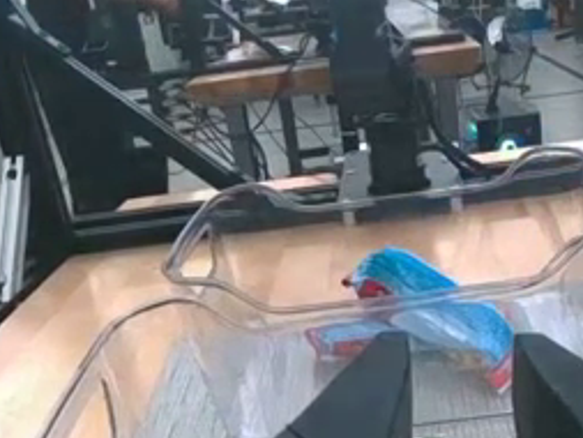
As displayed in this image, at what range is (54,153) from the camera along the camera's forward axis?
0.790 metres

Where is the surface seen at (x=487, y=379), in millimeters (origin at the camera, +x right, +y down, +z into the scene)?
(112, 91, 406)

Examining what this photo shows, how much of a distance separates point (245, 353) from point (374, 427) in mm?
427

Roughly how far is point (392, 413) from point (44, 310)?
633 mm

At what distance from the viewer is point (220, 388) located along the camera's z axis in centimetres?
46.0

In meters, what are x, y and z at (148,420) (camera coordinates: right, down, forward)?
(-0.081, 0.119, 0.446)

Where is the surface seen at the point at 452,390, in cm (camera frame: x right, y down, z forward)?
(9.1, 9.7, 40.5)

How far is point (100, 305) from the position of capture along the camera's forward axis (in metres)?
0.653

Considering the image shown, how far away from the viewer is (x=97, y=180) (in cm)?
87.0

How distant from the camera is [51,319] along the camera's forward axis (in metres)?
0.647

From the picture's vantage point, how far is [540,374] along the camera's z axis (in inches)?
3.33

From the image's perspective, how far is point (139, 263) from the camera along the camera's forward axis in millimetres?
737

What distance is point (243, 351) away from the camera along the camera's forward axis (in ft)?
1.618

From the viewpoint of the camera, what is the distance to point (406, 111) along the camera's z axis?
0.664 metres

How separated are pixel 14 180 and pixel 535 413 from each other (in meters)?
0.739
